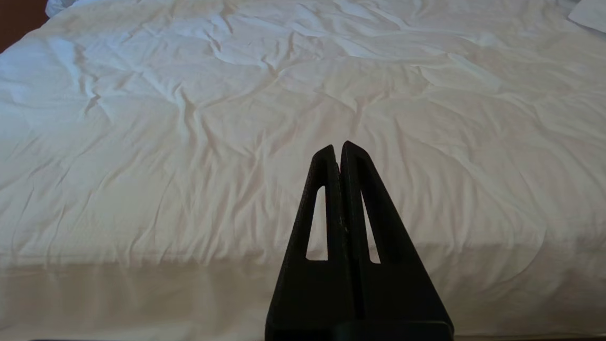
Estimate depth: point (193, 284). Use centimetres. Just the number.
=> 45.8
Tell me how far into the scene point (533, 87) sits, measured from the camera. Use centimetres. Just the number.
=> 62.9
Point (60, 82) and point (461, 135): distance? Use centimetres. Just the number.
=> 75.9
